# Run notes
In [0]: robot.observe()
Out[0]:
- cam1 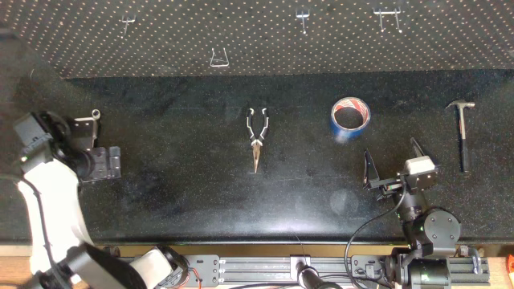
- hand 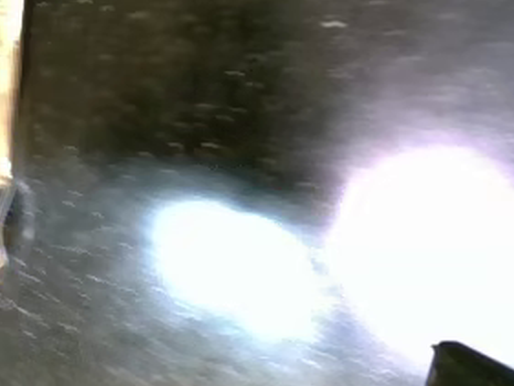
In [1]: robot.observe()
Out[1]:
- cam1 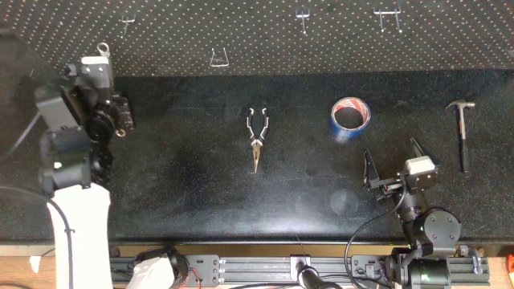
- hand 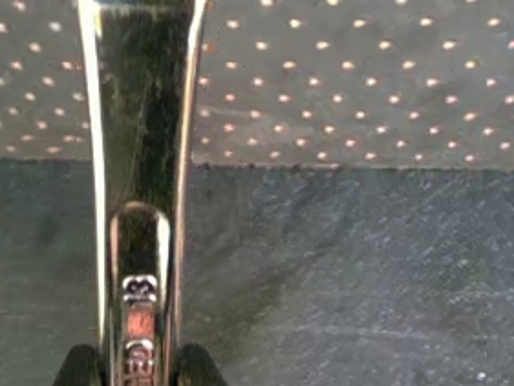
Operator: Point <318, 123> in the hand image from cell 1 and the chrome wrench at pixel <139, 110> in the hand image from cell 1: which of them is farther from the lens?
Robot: Point <318, 123> in the hand image from cell 1
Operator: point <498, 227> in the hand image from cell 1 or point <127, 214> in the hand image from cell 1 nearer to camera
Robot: Point <127, 214> in the hand image from cell 1
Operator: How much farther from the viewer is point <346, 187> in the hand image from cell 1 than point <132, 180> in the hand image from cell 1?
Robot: 285 mm
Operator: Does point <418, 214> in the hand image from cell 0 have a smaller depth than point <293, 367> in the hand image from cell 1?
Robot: Yep
